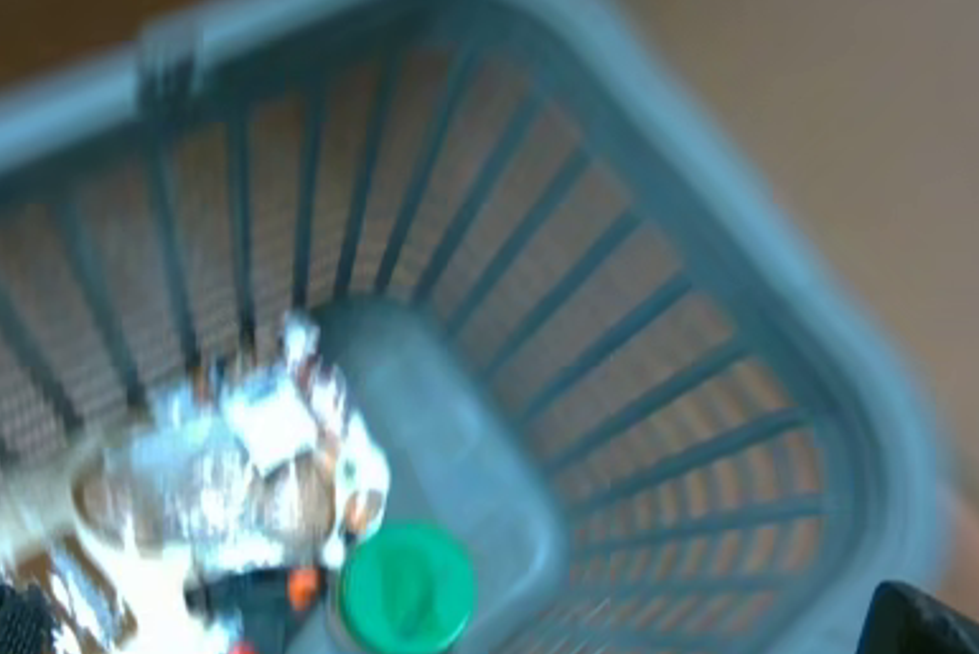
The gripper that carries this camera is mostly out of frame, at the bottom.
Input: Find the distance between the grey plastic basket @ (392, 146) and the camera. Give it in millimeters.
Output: 421
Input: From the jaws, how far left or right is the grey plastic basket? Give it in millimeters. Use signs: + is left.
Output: 29
